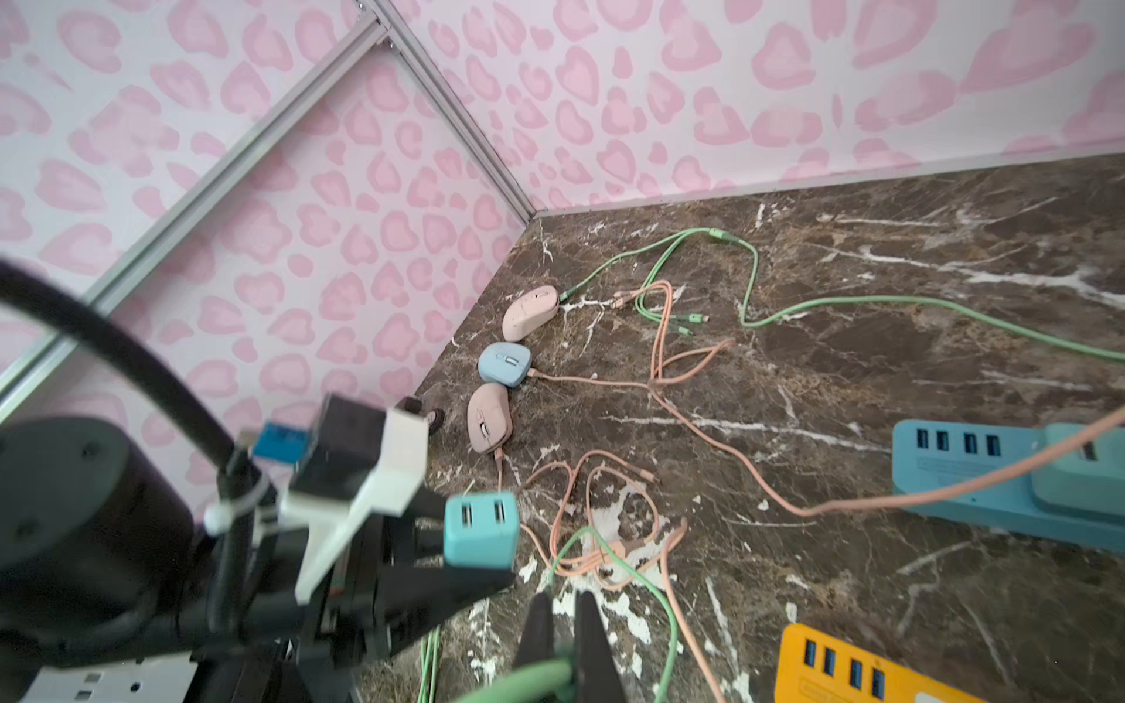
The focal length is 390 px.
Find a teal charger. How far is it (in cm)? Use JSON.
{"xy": [482, 516], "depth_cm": 21.7}
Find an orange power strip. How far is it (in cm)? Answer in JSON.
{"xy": [826, 672], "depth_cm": 22.7}
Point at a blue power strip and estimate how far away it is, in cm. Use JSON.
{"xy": [943, 452], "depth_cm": 24.7}
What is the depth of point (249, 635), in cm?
18.3
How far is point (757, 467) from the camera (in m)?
0.33
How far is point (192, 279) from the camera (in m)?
0.56
